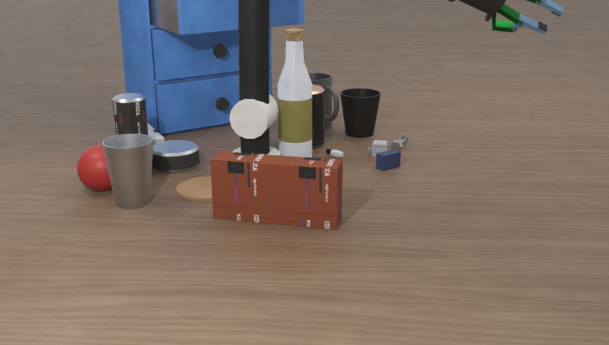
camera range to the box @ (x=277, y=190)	1.0 metres
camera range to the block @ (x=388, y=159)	1.3 metres
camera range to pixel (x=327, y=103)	1.5 metres
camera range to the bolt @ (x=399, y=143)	1.4 metres
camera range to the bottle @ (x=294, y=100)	1.3 metres
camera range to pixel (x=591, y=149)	1.4 metres
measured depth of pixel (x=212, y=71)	1.5 metres
